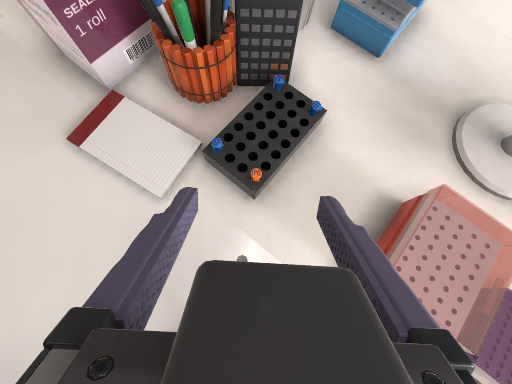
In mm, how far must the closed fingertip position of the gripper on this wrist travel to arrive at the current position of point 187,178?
186

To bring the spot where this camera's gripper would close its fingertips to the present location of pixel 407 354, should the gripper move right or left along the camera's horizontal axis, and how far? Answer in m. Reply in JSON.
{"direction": "right", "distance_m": 0.032}

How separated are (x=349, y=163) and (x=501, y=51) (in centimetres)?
34.5

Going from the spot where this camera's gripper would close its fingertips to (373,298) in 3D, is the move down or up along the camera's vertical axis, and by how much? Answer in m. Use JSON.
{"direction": "down", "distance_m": 0.030}

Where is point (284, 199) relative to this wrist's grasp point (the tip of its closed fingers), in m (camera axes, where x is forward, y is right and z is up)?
(0.159, 0.035, -0.002)

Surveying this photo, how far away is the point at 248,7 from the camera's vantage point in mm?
283

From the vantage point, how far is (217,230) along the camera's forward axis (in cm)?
31.2

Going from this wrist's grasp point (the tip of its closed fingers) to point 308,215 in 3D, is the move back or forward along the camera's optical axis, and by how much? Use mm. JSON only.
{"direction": "forward", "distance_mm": 154}

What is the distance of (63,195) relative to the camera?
1.036ft

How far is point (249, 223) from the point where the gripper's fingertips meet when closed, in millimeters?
151

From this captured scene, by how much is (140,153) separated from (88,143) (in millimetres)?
69

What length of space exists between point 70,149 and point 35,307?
7.50 inches

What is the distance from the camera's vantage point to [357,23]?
0.38 meters

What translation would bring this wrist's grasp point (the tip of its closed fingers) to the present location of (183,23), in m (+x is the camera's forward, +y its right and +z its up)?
(0.076, -0.071, 0.170)

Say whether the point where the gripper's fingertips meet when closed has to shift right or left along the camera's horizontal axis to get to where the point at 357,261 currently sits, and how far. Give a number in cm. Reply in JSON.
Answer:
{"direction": "right", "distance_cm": 4.0}

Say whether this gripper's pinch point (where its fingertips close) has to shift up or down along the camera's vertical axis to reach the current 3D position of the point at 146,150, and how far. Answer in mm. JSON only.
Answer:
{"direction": "up", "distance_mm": 61}

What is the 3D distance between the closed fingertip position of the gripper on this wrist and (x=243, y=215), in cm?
15.2

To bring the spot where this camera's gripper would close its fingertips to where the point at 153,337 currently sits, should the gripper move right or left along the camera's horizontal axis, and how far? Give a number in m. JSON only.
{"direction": "left", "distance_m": 0.025}

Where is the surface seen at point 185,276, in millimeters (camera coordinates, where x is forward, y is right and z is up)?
(295, -82, -98)

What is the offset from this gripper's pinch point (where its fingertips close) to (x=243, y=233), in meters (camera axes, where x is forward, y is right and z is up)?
(0.144, -0.017, -0.044)
